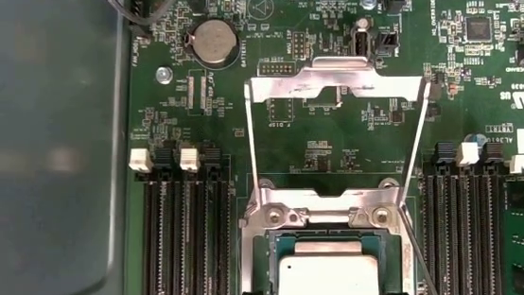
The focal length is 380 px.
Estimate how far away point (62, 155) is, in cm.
12.8
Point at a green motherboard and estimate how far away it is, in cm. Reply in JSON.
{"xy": [514, 67], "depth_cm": 17.3}
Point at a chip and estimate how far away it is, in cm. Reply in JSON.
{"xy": [478, 26], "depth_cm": 17.4}
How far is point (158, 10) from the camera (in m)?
0.158
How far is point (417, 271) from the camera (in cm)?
16.4
